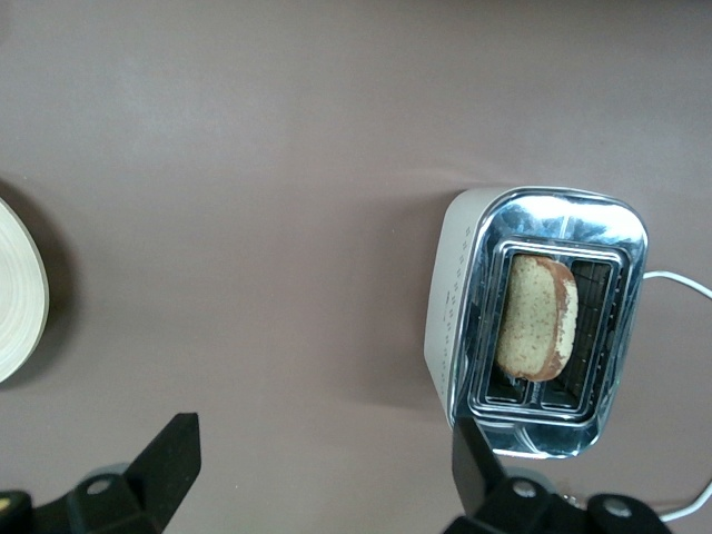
How far is the toaster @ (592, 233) displaced sideways from the gripper fingers (inches)? Reply in plain English.

8.3 inches to the right, approximately.

Which side would I find the bread on relative to my fingers, left or right? Reply in plain English.

Right for the bread.

Is the bread still farther away than 5.5 inches along the line the tool tip is pointing?

yes

